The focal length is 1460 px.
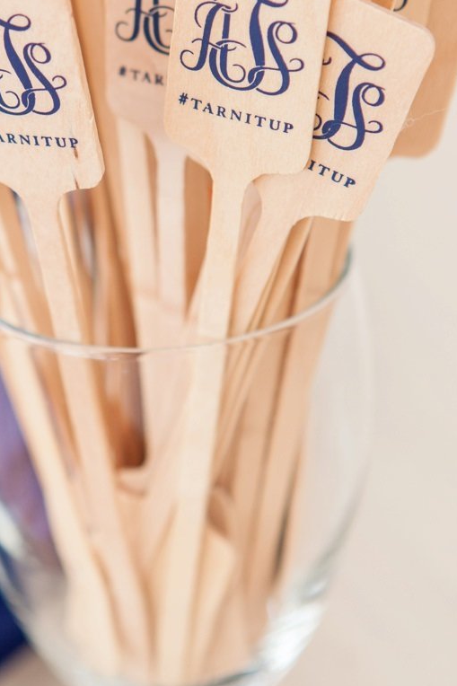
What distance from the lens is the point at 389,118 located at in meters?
0.28

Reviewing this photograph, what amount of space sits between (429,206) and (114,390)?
39cm

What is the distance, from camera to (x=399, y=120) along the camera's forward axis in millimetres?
278

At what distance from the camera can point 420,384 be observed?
0.59 metres

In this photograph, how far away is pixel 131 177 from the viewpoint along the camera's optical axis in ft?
1.08

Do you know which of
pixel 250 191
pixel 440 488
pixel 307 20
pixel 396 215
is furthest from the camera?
pixel 396 215

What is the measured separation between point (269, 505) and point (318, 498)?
19mm

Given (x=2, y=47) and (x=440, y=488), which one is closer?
(x=2, y=47)

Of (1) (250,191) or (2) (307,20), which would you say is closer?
(2) (307,20)

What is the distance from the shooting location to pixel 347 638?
48 cm

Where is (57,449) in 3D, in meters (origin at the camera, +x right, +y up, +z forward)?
(-0.04, -0.03, 0.36)

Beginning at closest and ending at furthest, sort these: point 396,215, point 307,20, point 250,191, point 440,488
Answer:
point 307,20, point 250,191, point 440,488, point 396,215

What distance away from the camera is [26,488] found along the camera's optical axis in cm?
38

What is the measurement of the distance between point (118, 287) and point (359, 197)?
0.08 m

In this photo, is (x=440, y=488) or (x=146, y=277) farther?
(x=440, y=488)

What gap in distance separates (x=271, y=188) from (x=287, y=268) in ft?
0.10

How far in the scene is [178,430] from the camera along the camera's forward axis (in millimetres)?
342

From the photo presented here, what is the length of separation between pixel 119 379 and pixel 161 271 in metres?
0.03

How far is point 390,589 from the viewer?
1.64ft

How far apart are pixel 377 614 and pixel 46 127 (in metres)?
0.25

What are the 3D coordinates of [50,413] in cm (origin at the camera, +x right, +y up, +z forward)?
(-4, -2, 36)

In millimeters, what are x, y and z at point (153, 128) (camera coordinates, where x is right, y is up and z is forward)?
(-16, 46, 315)

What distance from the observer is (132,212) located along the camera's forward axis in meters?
0.33
